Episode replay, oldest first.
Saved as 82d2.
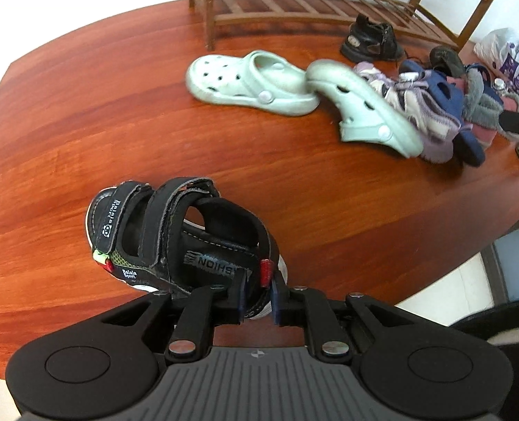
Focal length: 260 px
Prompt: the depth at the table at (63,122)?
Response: 28.3 centimetres

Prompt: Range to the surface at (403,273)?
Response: 25.0 centimetres

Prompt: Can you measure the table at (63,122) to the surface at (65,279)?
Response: 22.9 centimetres

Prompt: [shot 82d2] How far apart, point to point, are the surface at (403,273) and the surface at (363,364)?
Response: 24.2 centimetres

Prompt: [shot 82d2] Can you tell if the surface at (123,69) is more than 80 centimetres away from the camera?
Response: Nope

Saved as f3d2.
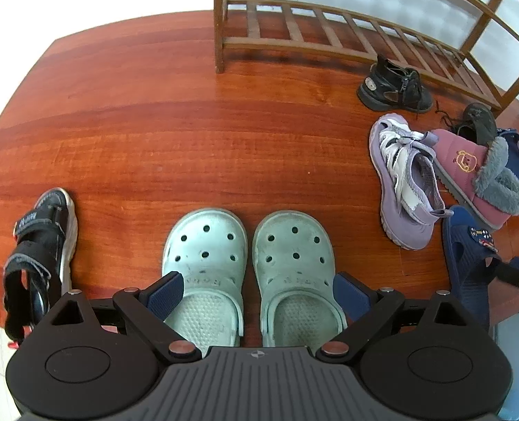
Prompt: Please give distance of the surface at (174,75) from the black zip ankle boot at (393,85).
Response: 34.7 centimetres

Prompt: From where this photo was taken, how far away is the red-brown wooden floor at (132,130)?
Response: 32.2 centimetres

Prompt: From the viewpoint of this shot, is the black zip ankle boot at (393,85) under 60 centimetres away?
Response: Yep

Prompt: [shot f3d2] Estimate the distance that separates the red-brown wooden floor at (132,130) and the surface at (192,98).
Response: 10.0 centimetres

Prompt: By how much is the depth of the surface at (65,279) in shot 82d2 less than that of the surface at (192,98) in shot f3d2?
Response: 14.4 centimetres

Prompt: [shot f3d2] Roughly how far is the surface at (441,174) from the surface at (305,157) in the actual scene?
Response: 22.3 centimetres

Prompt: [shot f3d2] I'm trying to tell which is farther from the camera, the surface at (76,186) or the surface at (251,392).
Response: The surface at (76,186)

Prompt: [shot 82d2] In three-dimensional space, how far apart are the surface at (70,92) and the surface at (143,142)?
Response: 20.5 centimetres

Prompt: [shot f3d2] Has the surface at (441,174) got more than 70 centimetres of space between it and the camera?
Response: Nope

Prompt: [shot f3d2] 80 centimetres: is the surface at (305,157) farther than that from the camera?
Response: Nope

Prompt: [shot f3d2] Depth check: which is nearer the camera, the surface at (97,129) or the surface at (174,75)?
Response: The surface at (97,129)

